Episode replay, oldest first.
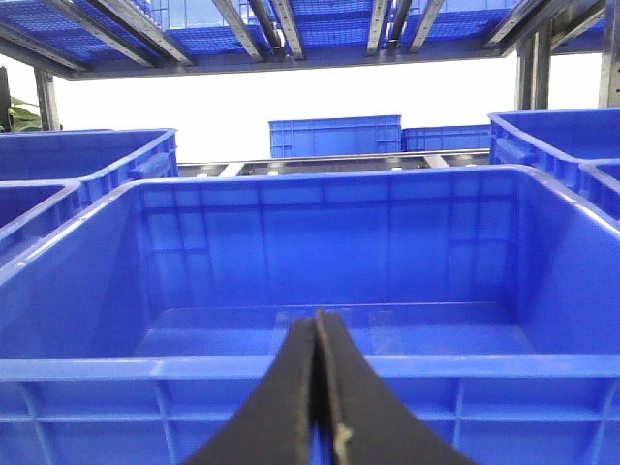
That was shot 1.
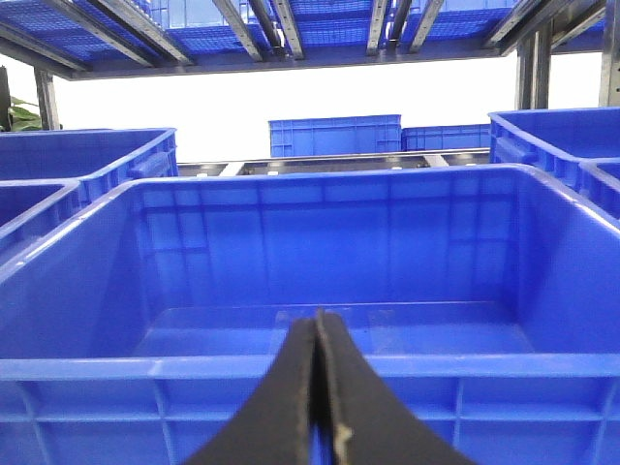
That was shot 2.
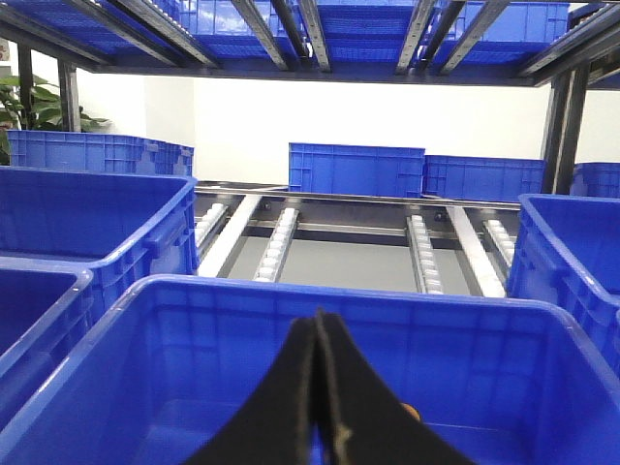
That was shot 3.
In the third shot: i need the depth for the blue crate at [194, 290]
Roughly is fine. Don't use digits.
four hundred ninety-five millimetres
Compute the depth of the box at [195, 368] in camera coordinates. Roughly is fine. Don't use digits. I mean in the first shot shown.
two hundred twenty-three millimetres
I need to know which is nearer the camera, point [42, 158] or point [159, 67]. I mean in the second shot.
point [42, 158]
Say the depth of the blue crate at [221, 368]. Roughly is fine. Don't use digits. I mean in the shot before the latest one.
two hundred twenty-one millimetres
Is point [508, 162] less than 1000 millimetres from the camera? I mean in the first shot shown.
yes
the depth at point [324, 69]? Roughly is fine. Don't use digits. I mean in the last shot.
one thousand nine hundred ninety-one millimetres
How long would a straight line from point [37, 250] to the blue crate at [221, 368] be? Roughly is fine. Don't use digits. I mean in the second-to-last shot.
two hundred fifteen millimetres
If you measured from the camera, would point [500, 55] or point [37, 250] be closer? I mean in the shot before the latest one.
point [37, 250]
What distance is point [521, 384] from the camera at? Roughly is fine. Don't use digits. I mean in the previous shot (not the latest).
two hundred fifteen millimetres
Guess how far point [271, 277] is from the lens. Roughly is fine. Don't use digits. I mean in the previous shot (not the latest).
five hundred forty-five millimetres
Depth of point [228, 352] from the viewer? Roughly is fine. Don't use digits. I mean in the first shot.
four hundred ninety-four millimetres
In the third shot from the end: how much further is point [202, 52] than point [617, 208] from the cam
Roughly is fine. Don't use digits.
one thousand six hundred forty-eight millimetres
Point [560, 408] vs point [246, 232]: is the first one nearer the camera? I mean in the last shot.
yes
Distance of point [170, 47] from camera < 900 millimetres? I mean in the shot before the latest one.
no
